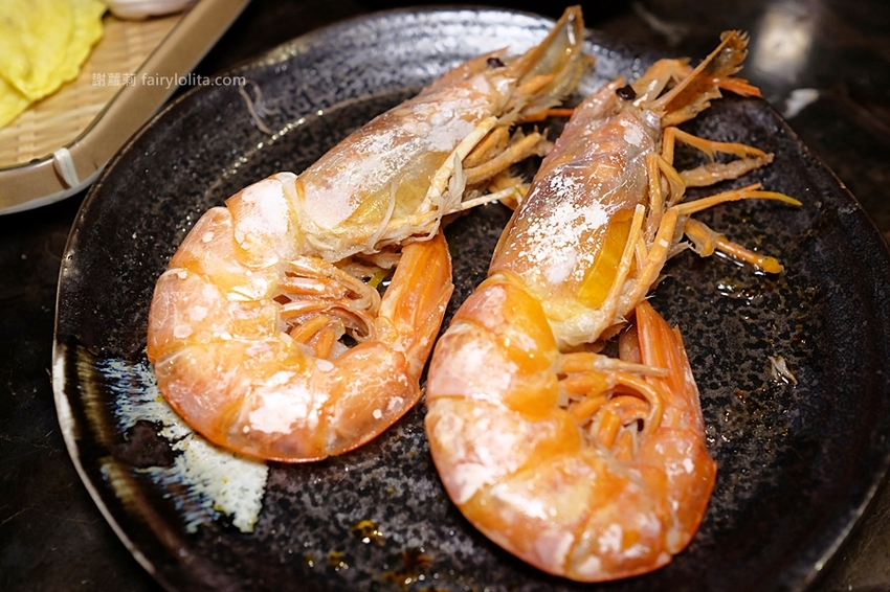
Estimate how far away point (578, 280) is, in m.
0.191
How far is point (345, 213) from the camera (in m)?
0.202
